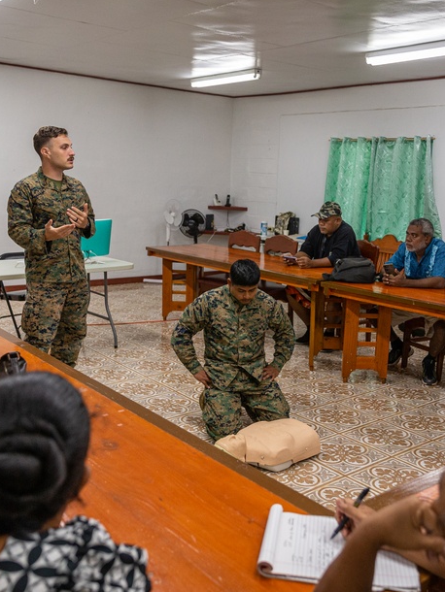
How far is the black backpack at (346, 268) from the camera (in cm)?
454.7
